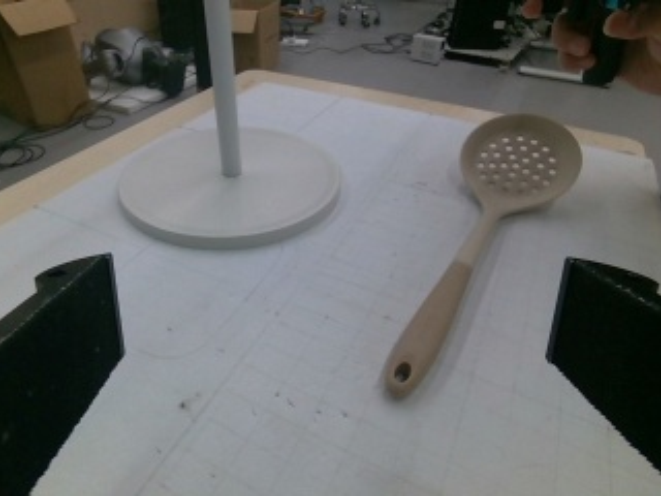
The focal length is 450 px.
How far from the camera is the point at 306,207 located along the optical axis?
386 millimetres

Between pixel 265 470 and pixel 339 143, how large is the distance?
382mm

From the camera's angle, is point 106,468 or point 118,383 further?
point 118,383

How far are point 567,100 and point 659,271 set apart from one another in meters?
2.607

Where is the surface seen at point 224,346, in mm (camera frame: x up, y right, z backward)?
(-62, -67, -277)

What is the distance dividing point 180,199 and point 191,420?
209 millimetres

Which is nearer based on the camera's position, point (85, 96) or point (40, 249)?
point (40, 249)

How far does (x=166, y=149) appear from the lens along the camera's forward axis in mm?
459

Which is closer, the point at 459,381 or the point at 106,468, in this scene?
the point at 106,468

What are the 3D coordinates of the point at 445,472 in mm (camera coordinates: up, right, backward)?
(-112, 56, -228)

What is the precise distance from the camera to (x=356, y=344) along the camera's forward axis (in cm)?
28.8

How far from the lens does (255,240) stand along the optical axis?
355mm

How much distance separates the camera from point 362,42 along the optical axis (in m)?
3.415

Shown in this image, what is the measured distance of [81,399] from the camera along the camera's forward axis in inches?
2.81

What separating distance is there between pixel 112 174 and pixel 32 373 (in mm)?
426

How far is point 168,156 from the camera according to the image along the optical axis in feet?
1.470

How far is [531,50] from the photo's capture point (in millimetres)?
3321

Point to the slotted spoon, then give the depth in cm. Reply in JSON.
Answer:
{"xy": [521, 164], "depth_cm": 44.5}
